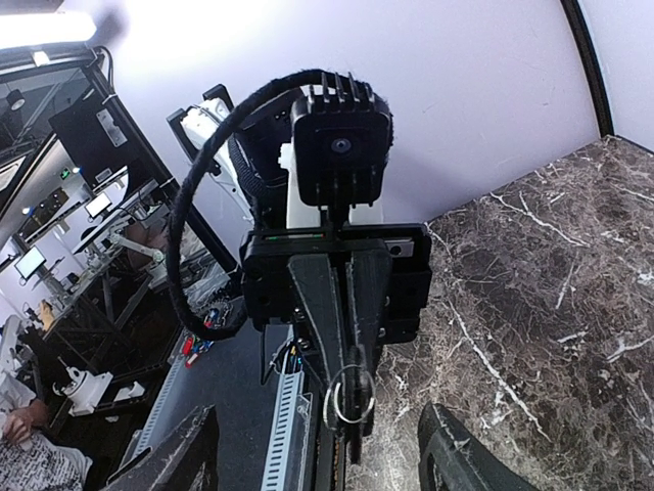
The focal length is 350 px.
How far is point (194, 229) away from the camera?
2.746 ft

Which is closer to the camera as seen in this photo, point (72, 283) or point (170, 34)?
point (170, 34)

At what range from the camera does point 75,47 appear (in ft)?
1.784

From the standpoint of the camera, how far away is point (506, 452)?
0.945ft

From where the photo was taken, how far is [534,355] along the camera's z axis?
0.359 metres

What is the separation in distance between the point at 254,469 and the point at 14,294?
3.793m

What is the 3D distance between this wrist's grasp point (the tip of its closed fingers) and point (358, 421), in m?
0.026

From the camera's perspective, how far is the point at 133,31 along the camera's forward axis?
1.990ft

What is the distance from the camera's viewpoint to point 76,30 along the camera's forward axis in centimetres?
50.2

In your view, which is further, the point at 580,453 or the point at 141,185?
the point at 141,185

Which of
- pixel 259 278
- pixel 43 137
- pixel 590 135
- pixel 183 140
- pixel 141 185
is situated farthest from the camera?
pixel 43 137

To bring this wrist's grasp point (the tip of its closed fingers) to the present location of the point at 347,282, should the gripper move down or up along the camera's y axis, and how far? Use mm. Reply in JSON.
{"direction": "up", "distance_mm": 36}

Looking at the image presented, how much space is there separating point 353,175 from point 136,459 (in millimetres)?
726

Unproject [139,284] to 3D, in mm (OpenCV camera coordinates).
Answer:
(-2160, 465, 3871)

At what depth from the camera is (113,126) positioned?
2.645 feet

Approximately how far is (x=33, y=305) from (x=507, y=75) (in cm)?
412.6

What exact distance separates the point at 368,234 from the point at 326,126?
7.9 cm

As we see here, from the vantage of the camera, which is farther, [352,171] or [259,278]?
[259,278]

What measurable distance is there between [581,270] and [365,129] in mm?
465

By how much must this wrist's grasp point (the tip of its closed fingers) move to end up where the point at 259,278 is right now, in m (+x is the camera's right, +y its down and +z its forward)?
(-0.030, -0.036, 0.081)

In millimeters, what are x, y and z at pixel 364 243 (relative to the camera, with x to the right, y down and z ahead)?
(23, -1, 170)

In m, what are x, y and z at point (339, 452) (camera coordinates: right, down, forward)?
(0.029, 0.267, 0.401)

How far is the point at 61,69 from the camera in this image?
0.531m

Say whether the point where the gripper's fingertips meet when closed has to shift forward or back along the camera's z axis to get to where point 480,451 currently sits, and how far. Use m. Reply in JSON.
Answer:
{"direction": "back", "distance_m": 0.029}

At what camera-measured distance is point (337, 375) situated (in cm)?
12.5

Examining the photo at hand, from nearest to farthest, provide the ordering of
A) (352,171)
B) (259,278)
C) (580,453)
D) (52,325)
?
(352,171) → (259,278) → (580,453) → (52,325)

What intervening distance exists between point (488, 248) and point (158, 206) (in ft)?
2.806
